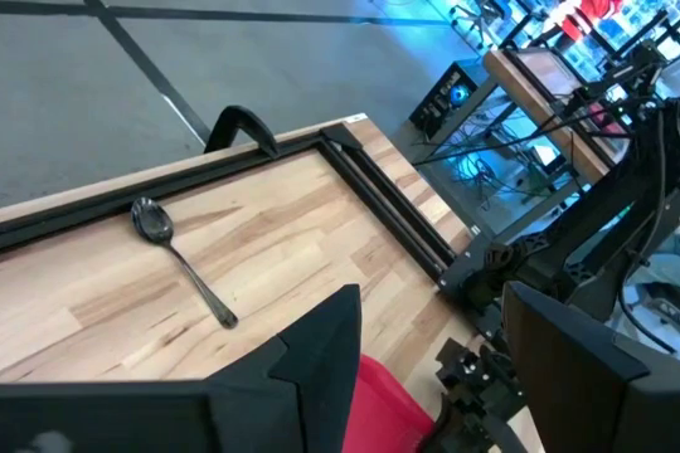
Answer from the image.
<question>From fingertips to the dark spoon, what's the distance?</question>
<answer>0.43 meters</answer>
